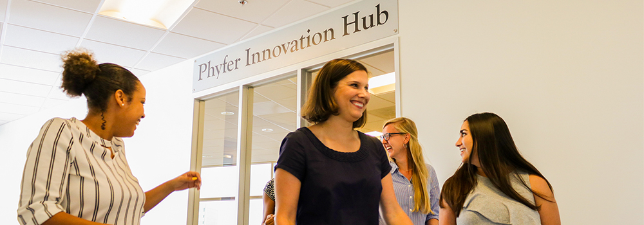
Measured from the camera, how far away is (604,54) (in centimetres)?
239

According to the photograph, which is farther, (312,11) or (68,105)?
(68,105)

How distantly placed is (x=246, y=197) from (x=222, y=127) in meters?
0.88

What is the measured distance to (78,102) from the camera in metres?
7.00

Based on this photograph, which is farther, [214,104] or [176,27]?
[214,104]

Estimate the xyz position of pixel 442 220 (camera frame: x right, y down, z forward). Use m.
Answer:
(0.51, 0.46, 1.97)

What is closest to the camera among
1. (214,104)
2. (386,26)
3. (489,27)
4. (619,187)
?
(619,187)

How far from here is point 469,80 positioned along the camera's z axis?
2.91 metres

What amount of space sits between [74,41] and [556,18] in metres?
4.39

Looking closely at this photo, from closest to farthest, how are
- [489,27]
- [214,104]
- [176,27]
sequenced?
[489,27]
[176,27]
[214,104]

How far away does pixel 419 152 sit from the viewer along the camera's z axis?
8.42 feet

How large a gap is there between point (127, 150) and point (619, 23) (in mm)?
5744

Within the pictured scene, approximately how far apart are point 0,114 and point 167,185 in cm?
840

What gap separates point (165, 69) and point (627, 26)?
15.7 feet

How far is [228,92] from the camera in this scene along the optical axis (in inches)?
194

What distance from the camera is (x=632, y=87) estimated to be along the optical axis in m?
2.29

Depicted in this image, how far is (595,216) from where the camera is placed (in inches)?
91.7

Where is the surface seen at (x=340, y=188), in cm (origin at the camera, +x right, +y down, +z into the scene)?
(5, 21, 129)

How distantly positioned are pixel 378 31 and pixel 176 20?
1.89m

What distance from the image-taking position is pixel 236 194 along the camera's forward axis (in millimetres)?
4531

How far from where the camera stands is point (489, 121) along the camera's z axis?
1.96 metres

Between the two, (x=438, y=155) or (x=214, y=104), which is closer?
(x=438, y=155)

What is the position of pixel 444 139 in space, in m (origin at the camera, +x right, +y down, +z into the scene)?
(0.79, 0.17, 2.98)
